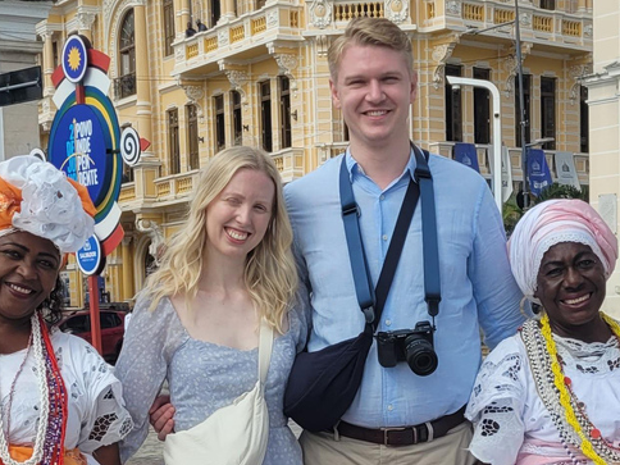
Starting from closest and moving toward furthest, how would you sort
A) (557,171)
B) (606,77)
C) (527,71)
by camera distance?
(606,77) < (557,171) < (527,71)

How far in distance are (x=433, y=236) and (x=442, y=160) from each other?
0.37 metres

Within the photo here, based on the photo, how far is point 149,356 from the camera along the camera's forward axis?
11.1 feet

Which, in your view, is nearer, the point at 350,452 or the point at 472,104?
the point at 350,452

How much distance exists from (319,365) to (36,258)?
0.94 metres

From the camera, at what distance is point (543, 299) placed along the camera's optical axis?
11.0 ft

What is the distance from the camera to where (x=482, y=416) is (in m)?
3.21

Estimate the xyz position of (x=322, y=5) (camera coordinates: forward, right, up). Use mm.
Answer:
(24950, 288, 5327)

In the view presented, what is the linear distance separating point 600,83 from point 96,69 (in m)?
12.5

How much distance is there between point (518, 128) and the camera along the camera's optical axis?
26369 millimetres

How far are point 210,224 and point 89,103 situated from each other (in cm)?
325

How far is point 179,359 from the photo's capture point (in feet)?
11.0

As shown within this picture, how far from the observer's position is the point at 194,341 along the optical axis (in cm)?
338

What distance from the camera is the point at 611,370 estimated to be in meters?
3.28

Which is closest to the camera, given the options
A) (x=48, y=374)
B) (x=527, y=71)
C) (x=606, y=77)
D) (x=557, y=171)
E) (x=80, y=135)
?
(x=48, y=374)

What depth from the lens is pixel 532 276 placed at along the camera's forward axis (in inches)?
133

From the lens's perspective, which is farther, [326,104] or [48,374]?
[326,104]

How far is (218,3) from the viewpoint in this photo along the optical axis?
28.6 m

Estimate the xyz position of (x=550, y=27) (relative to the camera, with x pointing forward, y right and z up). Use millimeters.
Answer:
(26166, 5947, 5071)

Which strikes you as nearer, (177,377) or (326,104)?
(177,377)

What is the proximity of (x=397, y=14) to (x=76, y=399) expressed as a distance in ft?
72.8

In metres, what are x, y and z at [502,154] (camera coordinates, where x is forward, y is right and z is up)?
(22.61, 4.14, 1.68)

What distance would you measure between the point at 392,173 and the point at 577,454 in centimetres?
115
